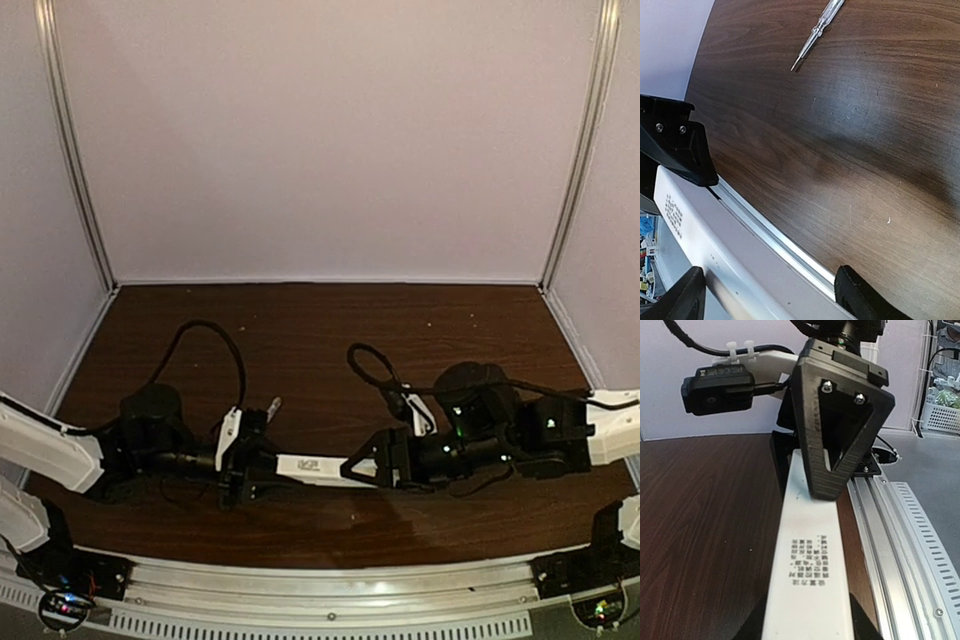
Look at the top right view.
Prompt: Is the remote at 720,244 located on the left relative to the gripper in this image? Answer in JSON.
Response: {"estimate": true}

